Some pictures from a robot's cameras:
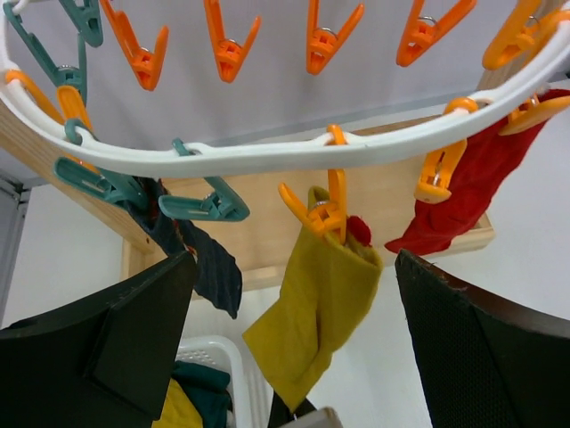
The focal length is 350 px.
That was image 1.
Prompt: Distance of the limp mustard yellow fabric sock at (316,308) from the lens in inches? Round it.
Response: 10 in

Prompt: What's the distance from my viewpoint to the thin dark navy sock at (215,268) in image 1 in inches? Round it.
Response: 13 in

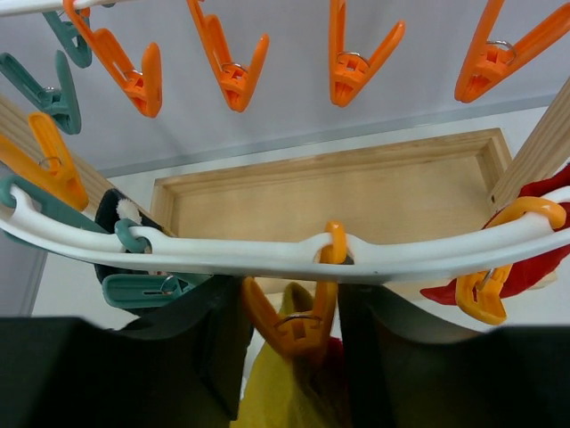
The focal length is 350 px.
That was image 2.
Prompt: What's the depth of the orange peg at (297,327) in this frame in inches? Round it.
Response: 5 in

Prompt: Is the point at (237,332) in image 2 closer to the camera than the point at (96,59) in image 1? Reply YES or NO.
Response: YES

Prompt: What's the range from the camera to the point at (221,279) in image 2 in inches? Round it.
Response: 4 in

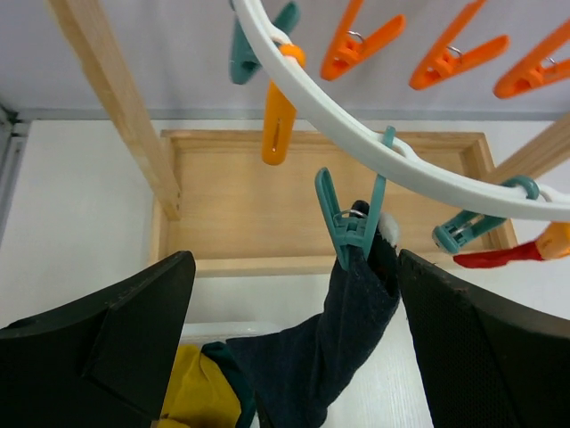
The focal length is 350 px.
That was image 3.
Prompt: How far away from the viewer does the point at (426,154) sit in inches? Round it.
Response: 26 in

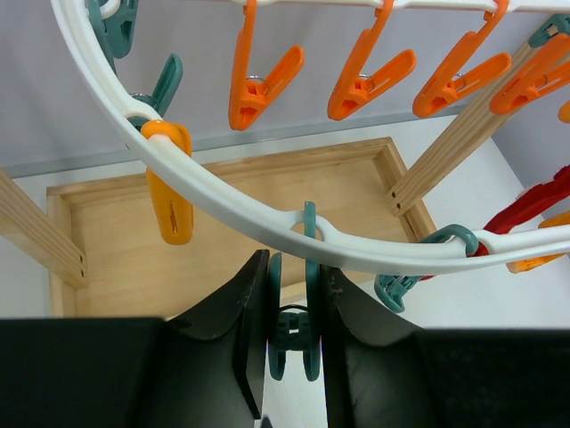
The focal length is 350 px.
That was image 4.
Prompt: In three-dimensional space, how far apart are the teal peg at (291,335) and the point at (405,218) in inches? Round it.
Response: 22 in

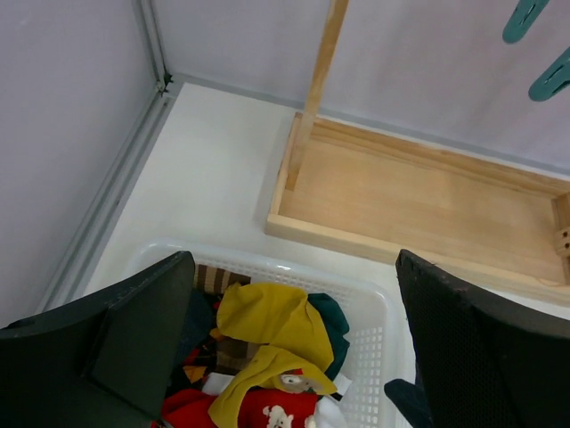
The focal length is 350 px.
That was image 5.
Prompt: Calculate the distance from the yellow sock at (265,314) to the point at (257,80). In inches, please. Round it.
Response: 19 in

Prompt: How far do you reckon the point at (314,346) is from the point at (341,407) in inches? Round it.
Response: 4 in

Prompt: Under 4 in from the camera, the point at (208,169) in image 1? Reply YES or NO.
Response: NO

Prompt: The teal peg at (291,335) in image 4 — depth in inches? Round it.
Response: 5 in

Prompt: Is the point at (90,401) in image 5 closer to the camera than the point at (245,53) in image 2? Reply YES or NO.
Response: YES

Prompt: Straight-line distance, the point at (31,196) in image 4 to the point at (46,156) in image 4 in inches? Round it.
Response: 3 in

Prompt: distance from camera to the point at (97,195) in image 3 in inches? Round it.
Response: 22 in

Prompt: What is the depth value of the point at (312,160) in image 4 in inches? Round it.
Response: 24 in

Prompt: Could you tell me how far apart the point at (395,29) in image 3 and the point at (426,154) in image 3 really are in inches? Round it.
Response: 19 in

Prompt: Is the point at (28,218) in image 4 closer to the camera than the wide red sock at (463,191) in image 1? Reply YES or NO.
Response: NO

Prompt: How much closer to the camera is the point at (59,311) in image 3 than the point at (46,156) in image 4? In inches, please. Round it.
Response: 19 in

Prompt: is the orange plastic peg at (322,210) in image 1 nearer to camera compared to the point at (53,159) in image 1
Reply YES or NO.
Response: YES

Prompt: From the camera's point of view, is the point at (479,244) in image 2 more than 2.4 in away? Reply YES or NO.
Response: YES

